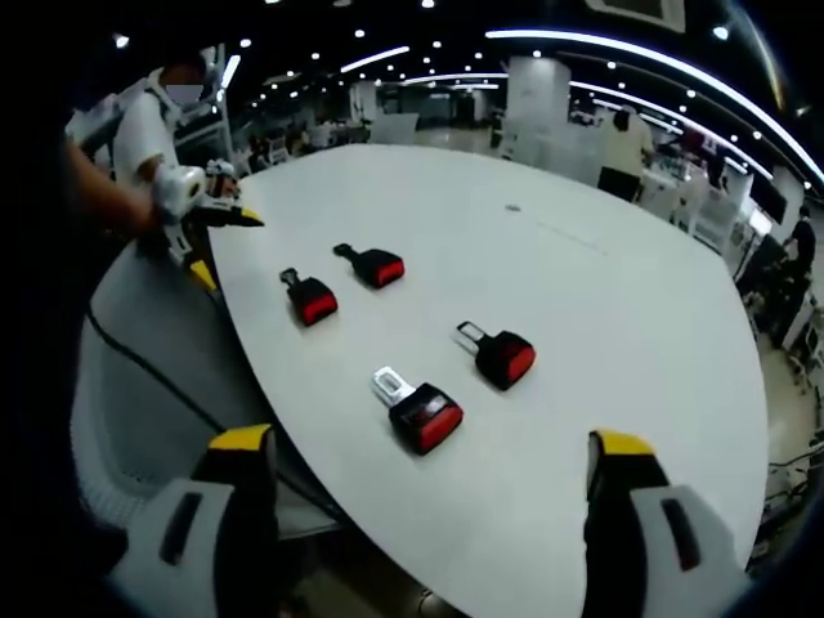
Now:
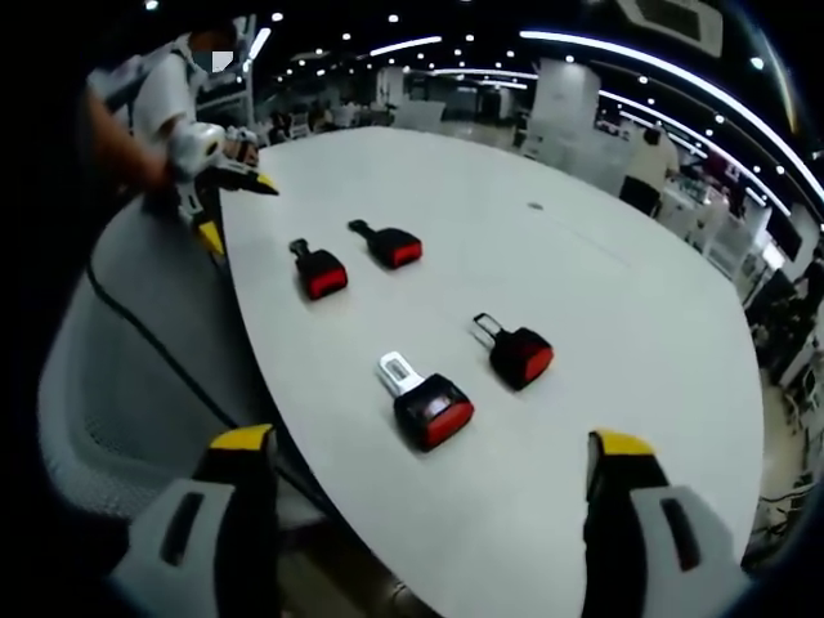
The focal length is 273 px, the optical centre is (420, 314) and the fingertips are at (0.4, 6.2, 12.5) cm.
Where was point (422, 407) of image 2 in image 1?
[414, 414]
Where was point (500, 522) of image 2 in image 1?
[498, 518]
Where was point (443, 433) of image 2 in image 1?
[436, 437]
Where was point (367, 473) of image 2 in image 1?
[370, 479]
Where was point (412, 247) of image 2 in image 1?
[395, 266]
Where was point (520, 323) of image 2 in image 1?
[501, 328]
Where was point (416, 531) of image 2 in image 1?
[419, 530]
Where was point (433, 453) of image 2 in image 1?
[428, 457]
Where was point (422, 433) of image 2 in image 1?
[417, 438]
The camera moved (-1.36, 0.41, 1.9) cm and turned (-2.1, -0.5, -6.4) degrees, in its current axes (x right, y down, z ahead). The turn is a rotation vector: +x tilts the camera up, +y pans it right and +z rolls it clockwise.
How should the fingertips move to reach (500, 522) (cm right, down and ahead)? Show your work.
Same point in image 1: (498, 518)
Lens distortion: too large to triangulate
Depth by eye ≈ 14.7 cm
Right of the camera ≈ 5.7 cm
Down from the camera ≈ 14.9 cm
From the fingertips = (right, down, depth) − fingertips = (5.7, 14.9, 14.7) − (0.4, 6.2, 12.5) = (5.3, 8.7, 2.2) cm
Is that point where the fingertips would close? no
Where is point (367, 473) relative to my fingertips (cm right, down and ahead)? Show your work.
Same point in image 1: (370, 479)
Lens distortion: too large to triangulate
Depth by eye ≈ 17.3 cm
Right of the camera ≈ -3.9 cm
Down from the camera ≈ 11.7 cm
From the fingertips = (right, down, depth) − fingertips = (-3.9, 11.7, 17.3) − (0.4, 6.2, 12.5) = (-4.3, 5.5, 4.8) cm
Is that point where the fingertips would close? no
